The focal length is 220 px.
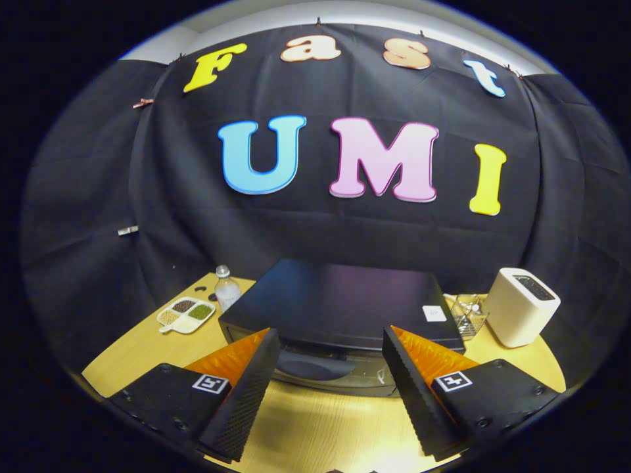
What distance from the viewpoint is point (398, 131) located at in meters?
0.627

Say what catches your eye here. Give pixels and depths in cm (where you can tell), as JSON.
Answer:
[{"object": "small clear bottle", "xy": [225, 288]}, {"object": "black toaster oven", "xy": [336, 302], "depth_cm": 28.9}, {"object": "white divided dish", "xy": [186, 315], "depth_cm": 46.6}, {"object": "white toaster-like box", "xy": [520, 307]}, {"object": "wire basket", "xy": [469, 314]}, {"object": "wooden table", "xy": [323, 427]}]

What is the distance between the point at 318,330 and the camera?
23.3cm

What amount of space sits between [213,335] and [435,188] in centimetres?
84.8

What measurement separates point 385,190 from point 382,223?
135 mm

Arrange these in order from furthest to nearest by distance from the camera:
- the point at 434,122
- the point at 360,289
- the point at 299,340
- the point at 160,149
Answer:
the point at 160,149 > the point at 434,122 > the point at 360,289 > the point at 299,340

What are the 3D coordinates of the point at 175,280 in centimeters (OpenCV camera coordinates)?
(-64.8, 22.0, 82.3)

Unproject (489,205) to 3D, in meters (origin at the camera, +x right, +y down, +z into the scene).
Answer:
(0.683, -0.153, 0.641)

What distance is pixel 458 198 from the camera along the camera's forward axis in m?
0.656

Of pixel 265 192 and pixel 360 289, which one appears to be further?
pixel 265 192

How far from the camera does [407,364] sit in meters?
0.085

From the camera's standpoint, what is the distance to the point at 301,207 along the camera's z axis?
2.465 ft

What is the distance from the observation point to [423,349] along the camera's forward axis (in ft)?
0.320

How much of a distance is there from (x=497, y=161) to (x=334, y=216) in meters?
0.743

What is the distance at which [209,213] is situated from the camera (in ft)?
2.517

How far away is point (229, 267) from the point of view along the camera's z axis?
823 mm

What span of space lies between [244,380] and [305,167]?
72.8 centimetres

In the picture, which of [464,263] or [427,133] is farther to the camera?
[464,263]
